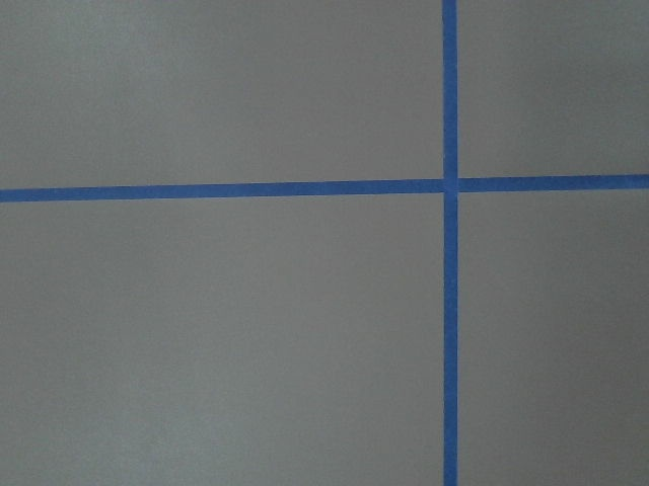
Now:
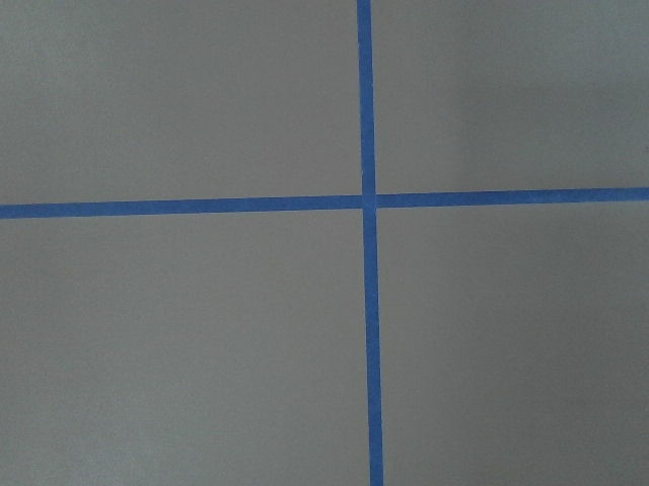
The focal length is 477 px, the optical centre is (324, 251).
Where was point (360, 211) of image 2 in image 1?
[441, 195]
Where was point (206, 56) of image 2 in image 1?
[289, 41]
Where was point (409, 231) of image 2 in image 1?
[491, 216]
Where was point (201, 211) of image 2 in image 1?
[281, 194]
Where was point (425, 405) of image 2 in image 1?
[504, 396]
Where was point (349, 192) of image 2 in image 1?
[430, 176]
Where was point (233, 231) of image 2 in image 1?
[312, 214]
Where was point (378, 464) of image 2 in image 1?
[453, 453]
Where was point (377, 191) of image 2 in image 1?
[459, 175]
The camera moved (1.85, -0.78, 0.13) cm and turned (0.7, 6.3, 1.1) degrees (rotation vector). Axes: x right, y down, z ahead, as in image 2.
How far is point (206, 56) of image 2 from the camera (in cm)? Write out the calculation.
In image 1: (289, 41)
Lens distortion: small
With the camera's turn undone = (289, 41) rotated by (-0.7, -6.3, -1.1) degrees = (232, 46)
Disparity in x = 232 - 206 = 26 px
Pixels from centre = 232 - 324 = -92 px
Depth = (focal length * move right - pixels from centre * move ahead) / disparity = (477 * 1.85 - (-92) * 0.13) / 26 = (882.45 - (-11.96)) / 26 = 894.41 / 26 = 34.4 cm
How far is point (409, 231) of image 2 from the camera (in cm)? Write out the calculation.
In image 1: (491, 216)
Lens distortion: small
With the camera's turn undone = (491, 216) rotated by (-0.7, -6.3, -1.1) degrees = (433, 220)
Disparity in x = 433 - 409 = 24 px
Pixels from centre = 433 - 324 = 109 px
Depth = (focal length * move right - pixels from centre * move ahead) / disparity = (477 * 1.85 - 109 * 0.13) / 24 = (882.45 - 14.17) / 24 = 868.28 / 24 = 36.2 cm
